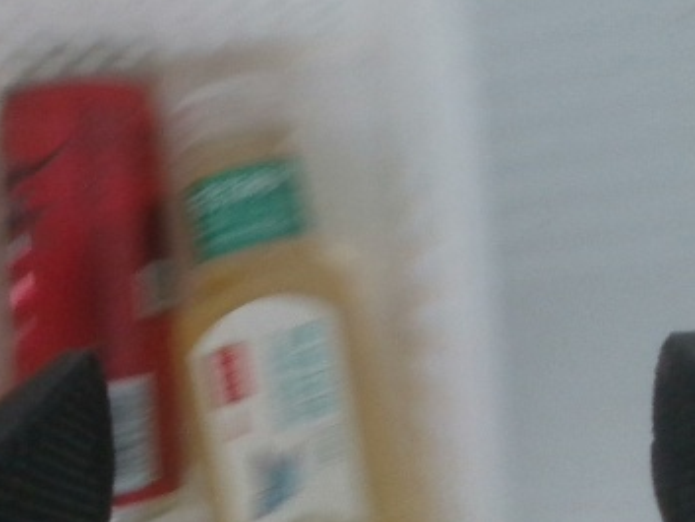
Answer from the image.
Q1. Which way, rightward or leftward in the camera's view, must the yellow tea bottle seen at (x=270, y=357) be slid to knock into the red soda can seen at (x=83, y=278)?
A1. Leftward.

Q2. Suppose a light puff of air blows the yellow tea bottle seen at (x=270, y=357) slightly toward the camera's left. Do the yellow tea bottle seen at (x=270, y=357) and the red soda can seen at (x=83, y=278) end up closer together or further apart?
A2. Closer together.

Q3. If the photo is revealed on screen with an upward wipe, which of the red soda can seen at (x=83, y=278) or the yellow tea bottle seen at (x=270, y=357) shows up first?
A3. The yellow tea bottle.

